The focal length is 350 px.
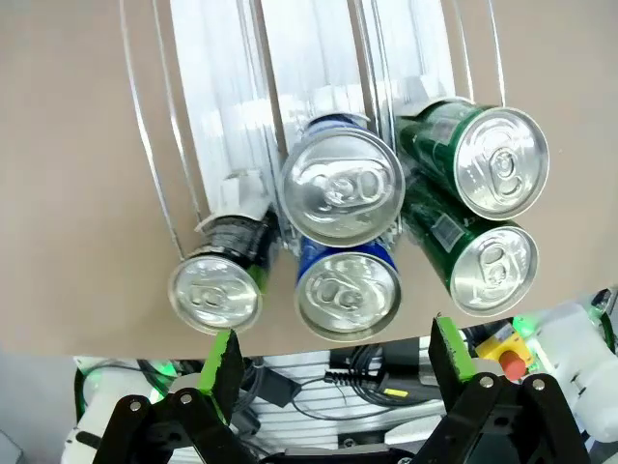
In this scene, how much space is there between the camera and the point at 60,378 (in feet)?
5.013

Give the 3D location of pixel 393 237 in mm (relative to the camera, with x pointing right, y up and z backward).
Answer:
(75, -1, -303)

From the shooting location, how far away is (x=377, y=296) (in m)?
0.161

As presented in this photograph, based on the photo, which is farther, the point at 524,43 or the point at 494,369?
the point at 524,43

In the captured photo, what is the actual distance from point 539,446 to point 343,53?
0.263m

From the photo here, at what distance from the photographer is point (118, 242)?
0.311 m

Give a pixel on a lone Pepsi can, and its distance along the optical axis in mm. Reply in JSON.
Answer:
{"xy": [348, 294], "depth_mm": 161}

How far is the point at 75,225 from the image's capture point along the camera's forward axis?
305mm

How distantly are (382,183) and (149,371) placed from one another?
1.873 ft

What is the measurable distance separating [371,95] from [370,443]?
643 millimetres

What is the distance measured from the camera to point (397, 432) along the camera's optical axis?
56.8 centimetres

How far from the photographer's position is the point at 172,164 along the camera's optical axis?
11.04 inches

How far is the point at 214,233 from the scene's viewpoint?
0.656 ft

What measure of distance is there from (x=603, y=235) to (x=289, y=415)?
58.9cm

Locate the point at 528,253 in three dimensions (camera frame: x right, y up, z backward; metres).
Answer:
(0.111, -0.009, -0.153)

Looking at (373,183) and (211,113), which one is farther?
(211,113)

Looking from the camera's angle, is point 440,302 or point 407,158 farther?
point 440,302

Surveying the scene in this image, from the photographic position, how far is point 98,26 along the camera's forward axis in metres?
0.229
